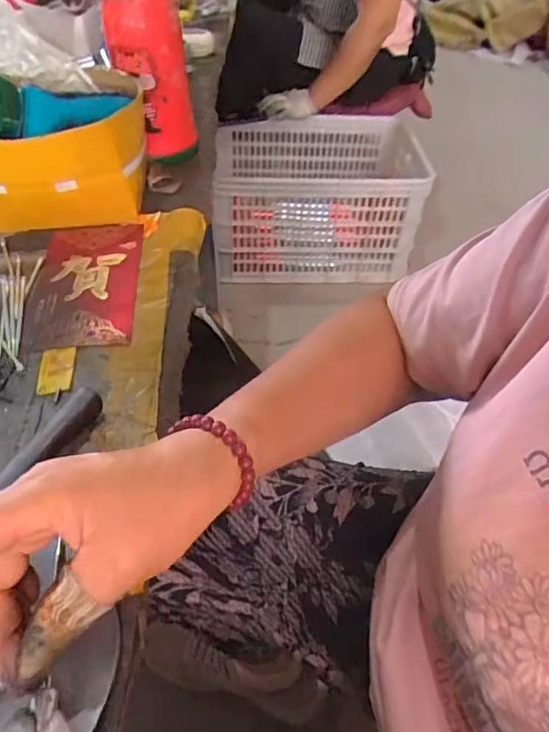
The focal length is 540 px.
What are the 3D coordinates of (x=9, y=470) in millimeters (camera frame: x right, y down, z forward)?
(-161, 63, 324)

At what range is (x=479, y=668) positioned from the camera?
0.908 ft

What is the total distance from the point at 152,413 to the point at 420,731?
0.27m

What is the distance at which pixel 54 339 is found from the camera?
1.381 feet

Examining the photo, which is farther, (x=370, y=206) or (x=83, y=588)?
(x=370, y=206)

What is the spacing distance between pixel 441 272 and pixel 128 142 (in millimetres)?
324

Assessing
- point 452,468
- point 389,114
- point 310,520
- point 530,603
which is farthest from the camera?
point 389,114

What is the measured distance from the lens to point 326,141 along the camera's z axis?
1475mm

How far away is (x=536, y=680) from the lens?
25.1cm

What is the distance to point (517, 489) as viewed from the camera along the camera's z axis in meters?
0.28

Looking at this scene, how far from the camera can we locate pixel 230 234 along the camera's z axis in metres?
1.29

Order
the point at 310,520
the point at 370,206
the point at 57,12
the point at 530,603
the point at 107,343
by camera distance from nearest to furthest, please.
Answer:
the point at 530,603 < the point at 107,343 < the point at 310,520 < the point at 57,12 < the point at 370,206

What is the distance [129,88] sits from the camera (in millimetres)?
560

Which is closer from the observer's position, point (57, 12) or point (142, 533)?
point (142, 533)

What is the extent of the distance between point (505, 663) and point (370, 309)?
23.8 centimetres

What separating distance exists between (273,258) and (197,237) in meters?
0.84

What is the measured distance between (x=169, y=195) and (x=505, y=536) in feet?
1.51

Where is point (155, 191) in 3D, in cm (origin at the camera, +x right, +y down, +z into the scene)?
(-12.6, -18.5, 56.8)

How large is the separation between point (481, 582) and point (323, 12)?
1.56m

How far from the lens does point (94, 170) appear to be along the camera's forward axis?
1.628ft

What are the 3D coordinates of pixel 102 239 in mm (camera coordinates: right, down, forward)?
(-165, -121, 514)

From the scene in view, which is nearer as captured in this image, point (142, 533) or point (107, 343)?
point (142, 533)

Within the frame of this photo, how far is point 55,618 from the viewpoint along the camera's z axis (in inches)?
9.03
